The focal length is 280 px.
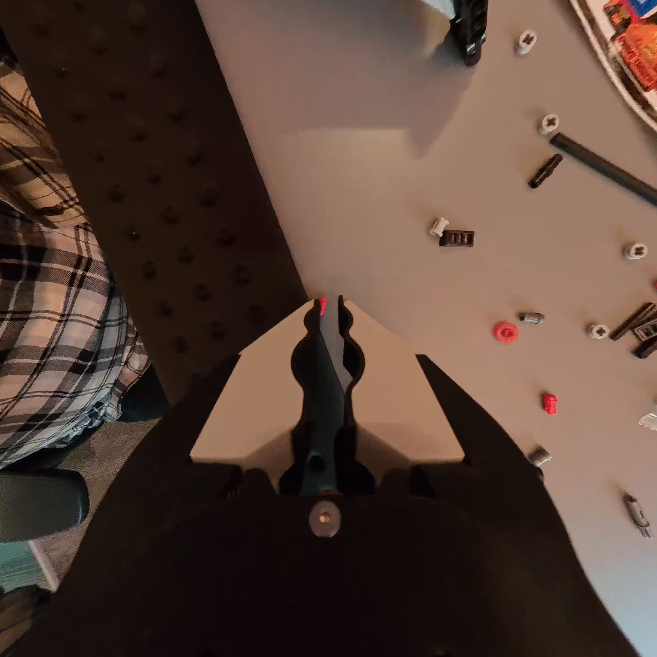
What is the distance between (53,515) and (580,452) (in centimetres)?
51.1

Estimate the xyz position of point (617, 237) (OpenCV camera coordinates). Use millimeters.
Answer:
(144, -45, 138)

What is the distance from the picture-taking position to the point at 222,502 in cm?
5.2

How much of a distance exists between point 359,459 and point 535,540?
0.040 metres

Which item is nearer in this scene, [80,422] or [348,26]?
[348,26]

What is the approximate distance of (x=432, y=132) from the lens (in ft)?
0.465

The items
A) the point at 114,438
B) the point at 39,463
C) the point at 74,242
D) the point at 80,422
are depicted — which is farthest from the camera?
the point at 114,438

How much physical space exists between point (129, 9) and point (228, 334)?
16.2 cm

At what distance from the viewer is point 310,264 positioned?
0.520 ft

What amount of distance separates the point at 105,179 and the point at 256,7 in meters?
0.119

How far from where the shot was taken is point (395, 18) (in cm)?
13.7

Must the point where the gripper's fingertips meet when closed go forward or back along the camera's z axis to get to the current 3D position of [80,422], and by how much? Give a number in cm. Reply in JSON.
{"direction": "forward", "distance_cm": 16.0}

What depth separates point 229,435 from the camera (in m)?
0.068

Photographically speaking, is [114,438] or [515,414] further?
[114,438]

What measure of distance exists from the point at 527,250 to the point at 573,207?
28 mm

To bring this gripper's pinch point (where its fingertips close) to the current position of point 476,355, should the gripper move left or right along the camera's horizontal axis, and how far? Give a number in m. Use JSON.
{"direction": "right", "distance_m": 0.082}

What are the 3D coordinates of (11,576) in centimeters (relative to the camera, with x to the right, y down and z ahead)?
(-137.6, 107.9, 119.8)

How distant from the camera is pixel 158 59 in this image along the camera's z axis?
134 mm

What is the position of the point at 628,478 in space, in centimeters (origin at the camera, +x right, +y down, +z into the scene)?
(16.6, 8.3, 15.2)

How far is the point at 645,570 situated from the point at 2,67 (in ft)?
1.974

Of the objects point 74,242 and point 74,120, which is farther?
point 74,242

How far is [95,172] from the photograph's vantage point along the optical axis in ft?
0.476

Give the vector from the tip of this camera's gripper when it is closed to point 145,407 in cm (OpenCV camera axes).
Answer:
(-22.5, 11.1, 18.5)

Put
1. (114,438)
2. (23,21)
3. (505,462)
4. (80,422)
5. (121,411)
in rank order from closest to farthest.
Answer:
(505,462) → (23,21) → (80,422) → (121,411) → (114,438)

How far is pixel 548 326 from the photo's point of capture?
0.483 feet

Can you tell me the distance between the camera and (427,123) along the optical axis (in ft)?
0.464

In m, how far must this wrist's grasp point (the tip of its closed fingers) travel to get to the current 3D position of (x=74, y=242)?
0.197
